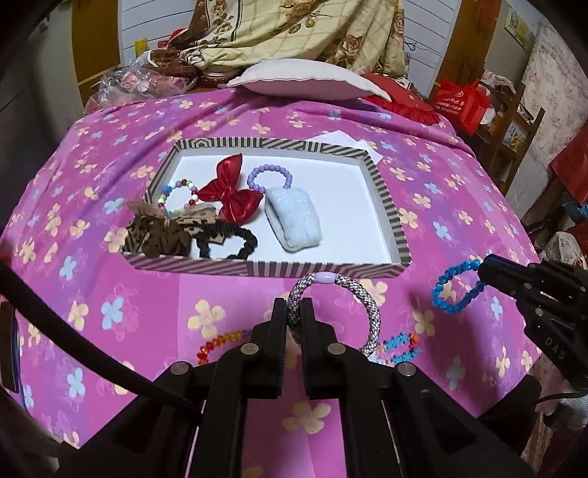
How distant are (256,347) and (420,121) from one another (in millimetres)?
851

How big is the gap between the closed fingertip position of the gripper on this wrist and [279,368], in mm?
60

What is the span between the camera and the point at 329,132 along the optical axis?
455mm

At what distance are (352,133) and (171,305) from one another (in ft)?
1.636

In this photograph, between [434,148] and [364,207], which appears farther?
[434,148]

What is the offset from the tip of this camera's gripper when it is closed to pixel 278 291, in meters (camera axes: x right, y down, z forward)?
(-0.017, 0.013, 0.109)

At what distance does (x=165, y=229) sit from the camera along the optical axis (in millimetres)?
235

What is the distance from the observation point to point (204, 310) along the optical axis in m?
0.215

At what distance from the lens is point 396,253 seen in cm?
26.5

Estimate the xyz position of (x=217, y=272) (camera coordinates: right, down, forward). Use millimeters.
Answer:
(-82, 27, 230)

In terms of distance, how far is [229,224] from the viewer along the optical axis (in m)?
0.253

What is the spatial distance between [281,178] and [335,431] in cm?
33.9

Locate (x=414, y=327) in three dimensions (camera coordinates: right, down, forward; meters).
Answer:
(0.143, 0.096, 0.230)

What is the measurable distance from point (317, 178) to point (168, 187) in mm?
233

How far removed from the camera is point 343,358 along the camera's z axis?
0.069 meters

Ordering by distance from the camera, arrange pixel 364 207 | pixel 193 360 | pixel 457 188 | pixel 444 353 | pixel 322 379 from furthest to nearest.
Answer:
pixel 457 188, pixel 364 207, pixel 444 353, pixel 193 360, pixel 322 379

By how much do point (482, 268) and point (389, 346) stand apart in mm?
130

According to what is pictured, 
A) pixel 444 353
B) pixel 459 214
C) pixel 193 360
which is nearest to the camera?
pixel 193 360

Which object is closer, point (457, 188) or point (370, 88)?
point (457, 188)

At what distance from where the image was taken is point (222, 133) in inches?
15.85

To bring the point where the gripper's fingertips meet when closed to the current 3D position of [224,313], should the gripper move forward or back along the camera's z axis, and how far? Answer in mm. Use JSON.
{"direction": "forward", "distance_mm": 87}

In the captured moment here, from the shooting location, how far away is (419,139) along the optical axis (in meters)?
0.541

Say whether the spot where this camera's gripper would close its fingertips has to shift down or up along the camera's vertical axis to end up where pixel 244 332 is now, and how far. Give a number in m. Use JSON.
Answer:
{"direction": "down", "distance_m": 0.049}

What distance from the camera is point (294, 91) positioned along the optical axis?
47.5 centimetres

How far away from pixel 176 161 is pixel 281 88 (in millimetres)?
322

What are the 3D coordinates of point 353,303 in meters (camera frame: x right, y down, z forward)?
(0.066, 0.063, 0.241)

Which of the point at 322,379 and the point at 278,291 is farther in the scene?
the point at 278,291
